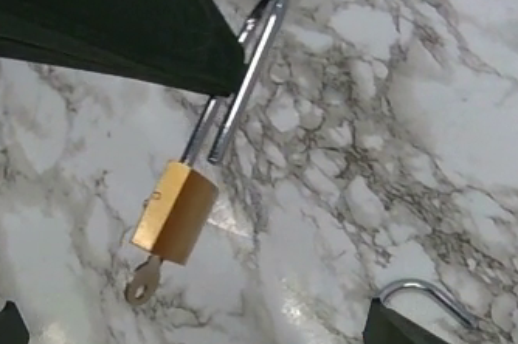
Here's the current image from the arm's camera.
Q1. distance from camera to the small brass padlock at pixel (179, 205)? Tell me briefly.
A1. Maybe 166mm.

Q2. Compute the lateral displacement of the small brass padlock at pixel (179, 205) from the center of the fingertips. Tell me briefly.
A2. 4mm left, more or less.

